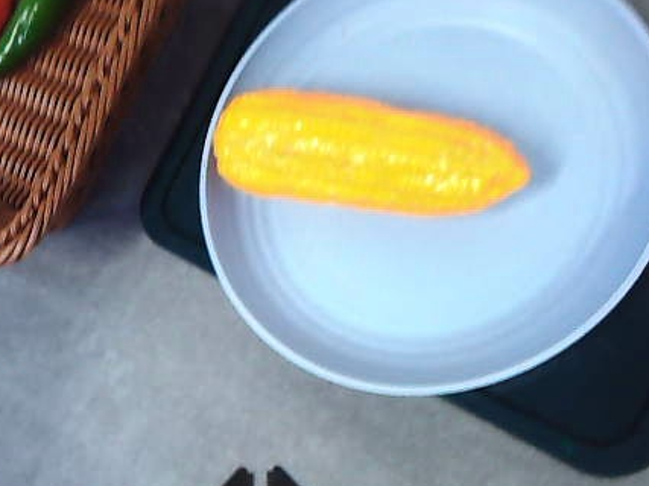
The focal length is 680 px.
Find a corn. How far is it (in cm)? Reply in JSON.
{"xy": [291, 143], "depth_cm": 29.7}
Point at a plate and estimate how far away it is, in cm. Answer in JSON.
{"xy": [388, 302], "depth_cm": 31.5}
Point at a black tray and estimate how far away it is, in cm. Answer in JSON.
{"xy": [604, 407], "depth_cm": 28.1}
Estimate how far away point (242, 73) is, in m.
0.33
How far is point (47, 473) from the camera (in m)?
0.36
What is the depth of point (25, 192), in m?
0.38
